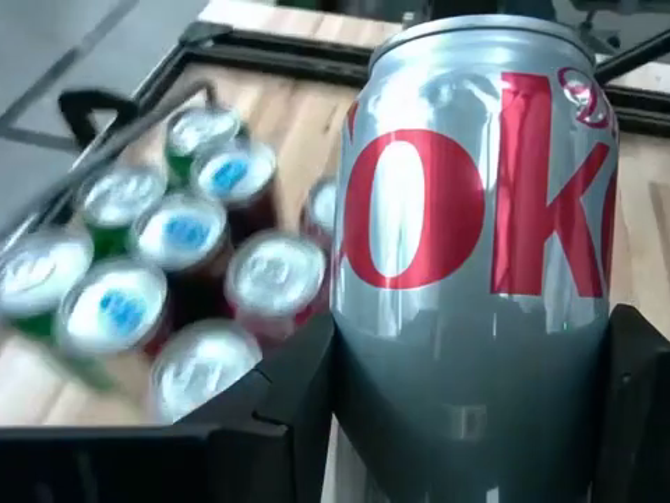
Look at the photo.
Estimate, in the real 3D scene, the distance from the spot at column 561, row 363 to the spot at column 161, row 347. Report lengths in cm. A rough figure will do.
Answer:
21 centimeters.
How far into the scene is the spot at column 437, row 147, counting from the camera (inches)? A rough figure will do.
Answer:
3 inches.
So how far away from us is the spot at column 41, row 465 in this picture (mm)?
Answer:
39 millimeters.
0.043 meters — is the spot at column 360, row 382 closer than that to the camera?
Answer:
No.
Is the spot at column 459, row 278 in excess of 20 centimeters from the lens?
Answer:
No.
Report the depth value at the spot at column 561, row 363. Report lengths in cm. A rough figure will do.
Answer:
8 centimeters.
